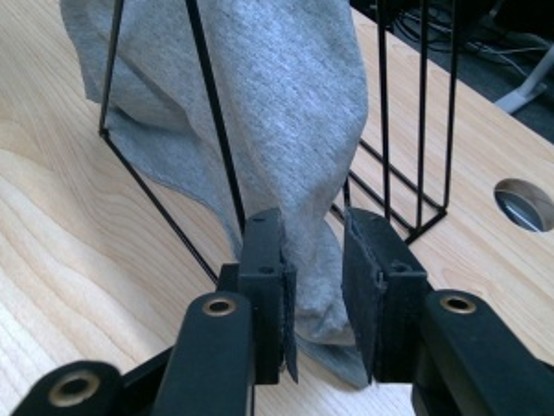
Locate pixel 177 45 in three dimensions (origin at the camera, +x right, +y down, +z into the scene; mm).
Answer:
(-44, -72, 178)

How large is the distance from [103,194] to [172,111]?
6.8 cm

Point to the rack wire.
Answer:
(216, 104)

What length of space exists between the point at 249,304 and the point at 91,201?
0.700ft

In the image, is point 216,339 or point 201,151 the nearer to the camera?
point 216,339

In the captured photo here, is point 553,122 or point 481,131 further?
point 553,122

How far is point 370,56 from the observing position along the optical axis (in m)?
0.384

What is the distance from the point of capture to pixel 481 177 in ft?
1.015

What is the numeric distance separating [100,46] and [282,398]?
219 mm

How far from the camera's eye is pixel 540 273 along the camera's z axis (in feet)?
0.868

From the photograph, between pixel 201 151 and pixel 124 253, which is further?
pixel 201 151

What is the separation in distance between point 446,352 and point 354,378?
0.158m

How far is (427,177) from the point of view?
30.1 centimetres

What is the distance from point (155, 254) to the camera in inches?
9.26

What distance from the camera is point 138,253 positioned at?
0.234 meters

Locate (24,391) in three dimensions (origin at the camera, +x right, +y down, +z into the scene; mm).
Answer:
(-118, 86, 185)

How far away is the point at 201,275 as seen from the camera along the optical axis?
9.11 inches

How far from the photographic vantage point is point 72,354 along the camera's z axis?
7.77 inches
